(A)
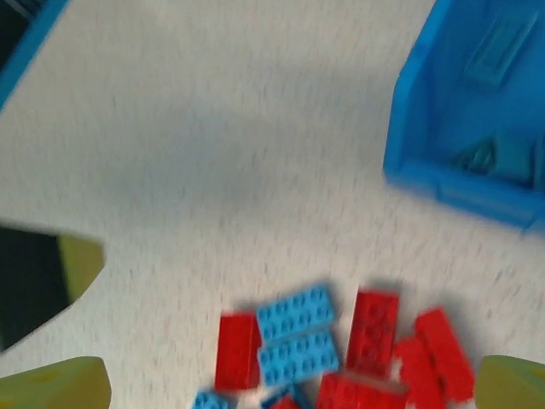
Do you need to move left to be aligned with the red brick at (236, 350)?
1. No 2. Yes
2. Yes
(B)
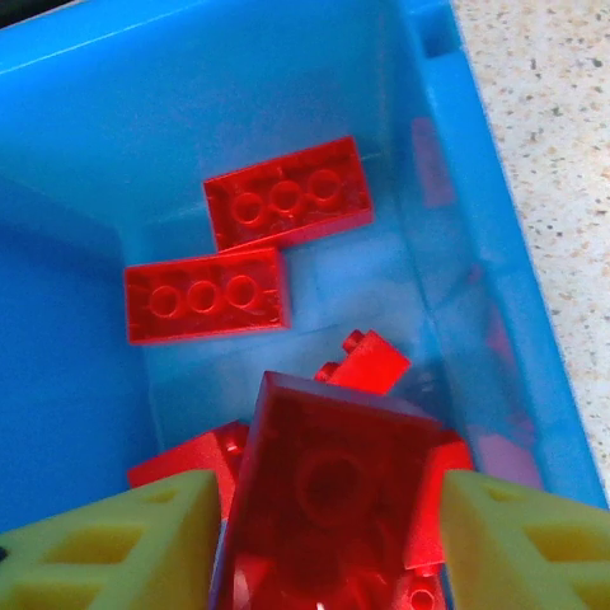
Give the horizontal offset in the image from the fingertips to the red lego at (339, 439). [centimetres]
0.2 cm to the right.
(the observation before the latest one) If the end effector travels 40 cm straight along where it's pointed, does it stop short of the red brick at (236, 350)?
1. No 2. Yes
1. No
